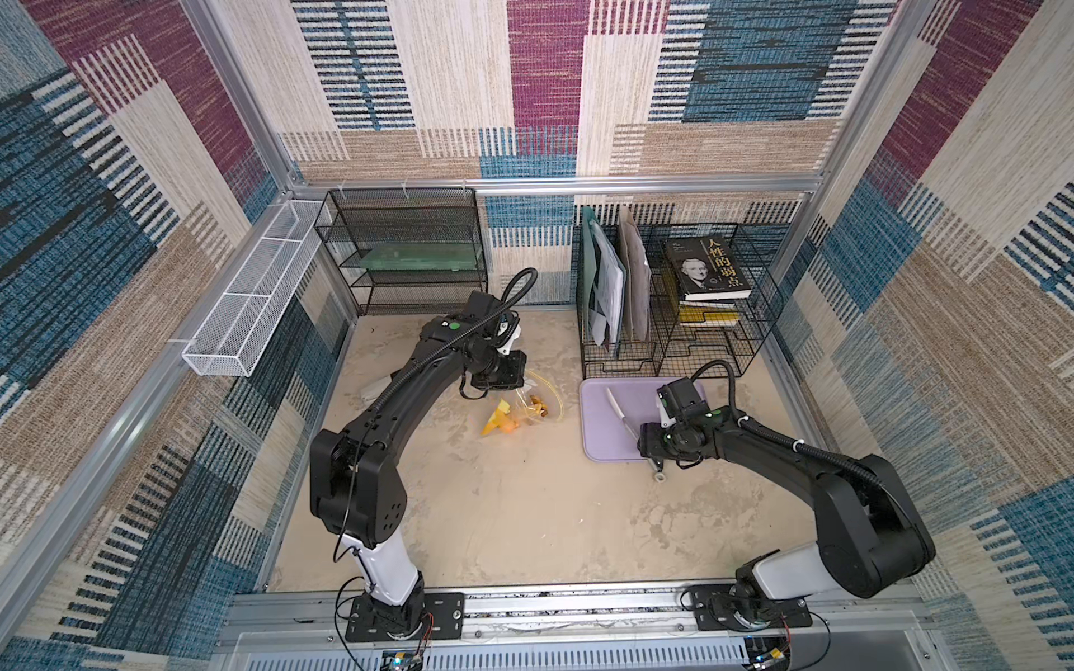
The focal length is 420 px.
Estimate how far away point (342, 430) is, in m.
0.485
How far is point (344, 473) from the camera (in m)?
0.511
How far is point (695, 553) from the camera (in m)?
0.818
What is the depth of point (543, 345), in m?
1.157
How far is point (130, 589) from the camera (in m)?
0.582
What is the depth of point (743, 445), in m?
0.597
